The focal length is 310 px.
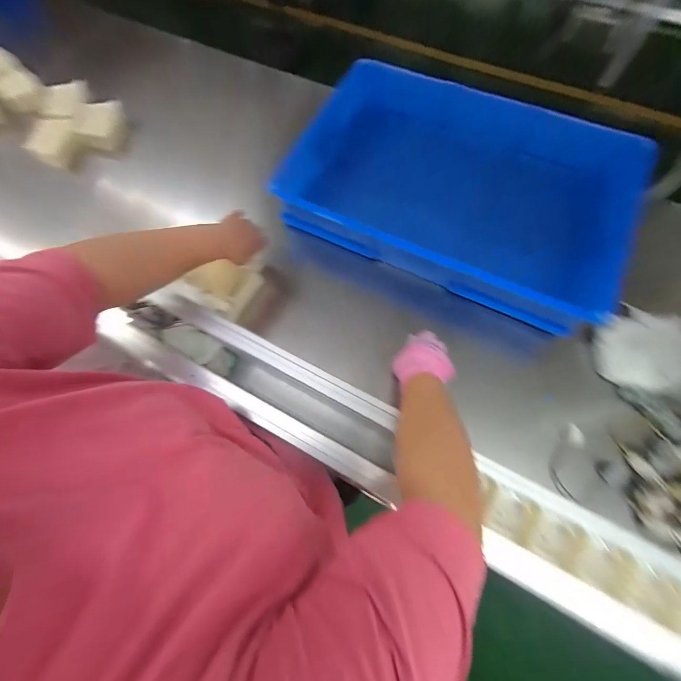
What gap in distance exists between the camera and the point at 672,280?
0.873 m

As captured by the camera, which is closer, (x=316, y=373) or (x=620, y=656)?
(x=316, y=373)

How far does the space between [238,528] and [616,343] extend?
63.6 centimetres

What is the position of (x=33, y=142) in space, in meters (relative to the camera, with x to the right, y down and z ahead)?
(-0.732, -0.471, 0.741)

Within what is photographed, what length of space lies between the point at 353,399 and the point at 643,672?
1.549 metres

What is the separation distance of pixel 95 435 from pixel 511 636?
173.5cm

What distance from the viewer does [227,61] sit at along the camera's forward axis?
3.038ft

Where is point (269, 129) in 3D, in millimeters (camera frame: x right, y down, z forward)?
(-242, -719, 1059)

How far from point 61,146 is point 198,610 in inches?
41.15

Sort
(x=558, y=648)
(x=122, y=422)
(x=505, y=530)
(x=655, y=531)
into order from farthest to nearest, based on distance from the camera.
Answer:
(x=558, y=648) > (x=655, y=531) > (x=505, y=530) > (x=122, y=422)

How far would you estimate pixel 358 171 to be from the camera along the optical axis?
0.680 metres

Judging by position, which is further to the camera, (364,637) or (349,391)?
(349,391)

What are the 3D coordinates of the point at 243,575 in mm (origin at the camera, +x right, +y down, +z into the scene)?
(-56, 136, 180)

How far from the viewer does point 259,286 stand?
602mm

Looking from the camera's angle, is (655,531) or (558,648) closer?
(655,531)

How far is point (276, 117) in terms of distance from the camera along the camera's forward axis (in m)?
1.009

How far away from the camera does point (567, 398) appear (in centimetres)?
60.3

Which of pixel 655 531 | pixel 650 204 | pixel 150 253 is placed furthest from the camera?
pixel 650 204

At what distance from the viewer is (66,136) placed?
2.428ft

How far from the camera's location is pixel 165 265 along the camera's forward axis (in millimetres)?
406

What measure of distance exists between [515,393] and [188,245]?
66.3 centimetres

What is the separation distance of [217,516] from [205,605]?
53 mm

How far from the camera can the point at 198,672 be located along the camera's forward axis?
0.136 m
